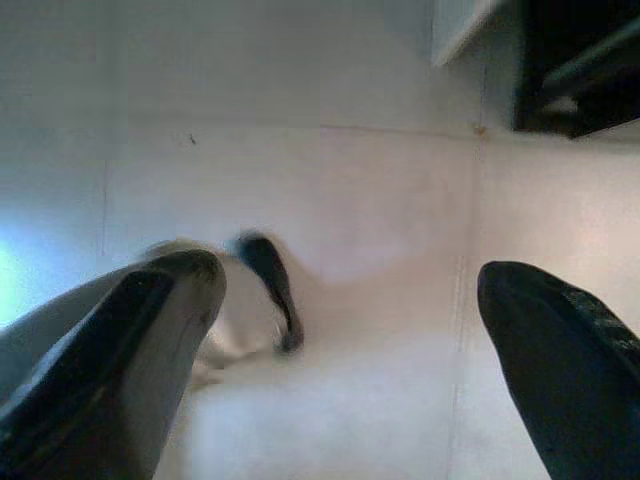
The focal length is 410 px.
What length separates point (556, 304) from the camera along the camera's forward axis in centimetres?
7.3

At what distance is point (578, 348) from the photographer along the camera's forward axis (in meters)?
0.066

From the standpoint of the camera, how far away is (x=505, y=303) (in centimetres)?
8.8

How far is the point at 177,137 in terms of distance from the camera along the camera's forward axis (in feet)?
2.016

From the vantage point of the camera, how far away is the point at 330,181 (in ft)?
2.039

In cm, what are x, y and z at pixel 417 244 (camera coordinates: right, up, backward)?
(15.4, -0.9, -63.1)

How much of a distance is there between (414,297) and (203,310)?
57.7cm

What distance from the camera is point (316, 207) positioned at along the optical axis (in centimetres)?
62.5

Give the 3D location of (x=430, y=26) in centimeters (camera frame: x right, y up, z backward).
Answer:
(16.7, 31.5, -59.9)

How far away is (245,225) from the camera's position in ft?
2.046

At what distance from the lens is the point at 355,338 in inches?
25.36

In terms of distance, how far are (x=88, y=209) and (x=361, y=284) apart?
1.424 feet

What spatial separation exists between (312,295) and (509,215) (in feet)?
1.079

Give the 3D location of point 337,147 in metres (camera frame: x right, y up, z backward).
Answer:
(0.029, 0.138, -0.617)

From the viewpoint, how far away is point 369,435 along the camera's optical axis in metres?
0.655

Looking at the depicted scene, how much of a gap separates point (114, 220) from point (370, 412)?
501 millimetres

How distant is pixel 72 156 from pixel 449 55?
578 mm

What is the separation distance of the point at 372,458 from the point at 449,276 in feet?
1.046
